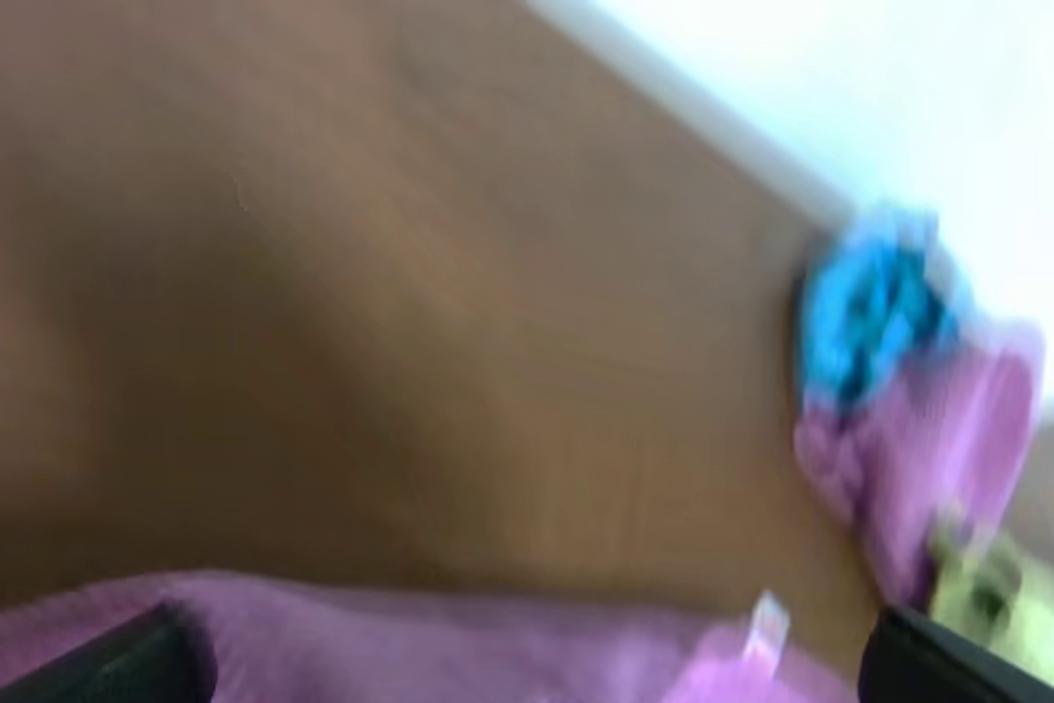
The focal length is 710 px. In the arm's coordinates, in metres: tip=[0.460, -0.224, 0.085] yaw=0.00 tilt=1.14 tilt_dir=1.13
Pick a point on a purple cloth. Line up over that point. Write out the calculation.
Purple cloth: at (388, 686)
Where the gripper would land: (234, 694)
Offset right in the image ≈ 0.038 m
Offset up in the image ≈ 0.005 m
Image right, in the arm's axes = (cos(yaw), sin(yaw)) = (cos(0.00), sin(0.00)) = (1.000, 0.000)
Image up, in the arm's axes = (-sin(yaw), cos(yaw)) = (0.000, 1.000)
Move = offset right × image right + offset up × image up = 0.038 × (1.000, 0.000) + 0.005 × (0.000, 1.000) = (0.038, 0.005) m
Target = tip + move = (0.460, -0.224) + (0.038, 0.005) = (0.498, -0.219) m
Length of the move = √(0.038² + 0.005²) = 0.038 m
Lined up to begin with (within 0.02 m)? 0.038 ≥ 0.02, so no
